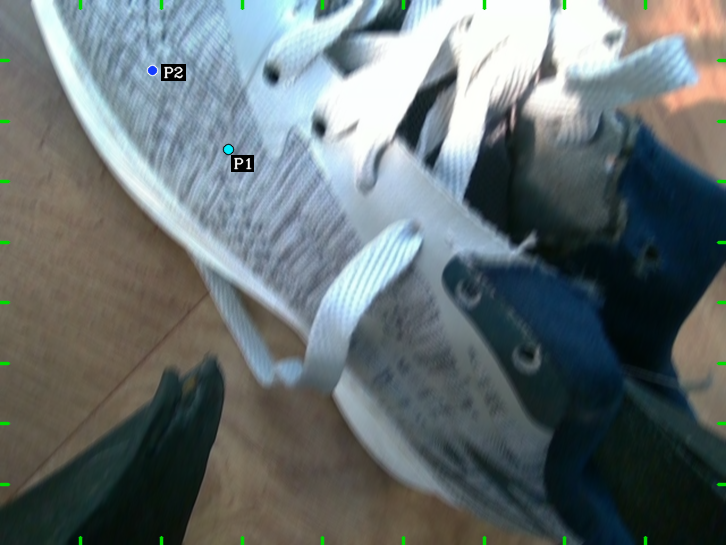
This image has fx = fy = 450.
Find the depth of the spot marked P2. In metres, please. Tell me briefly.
0.100 m.
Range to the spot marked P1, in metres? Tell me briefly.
0.099 m.
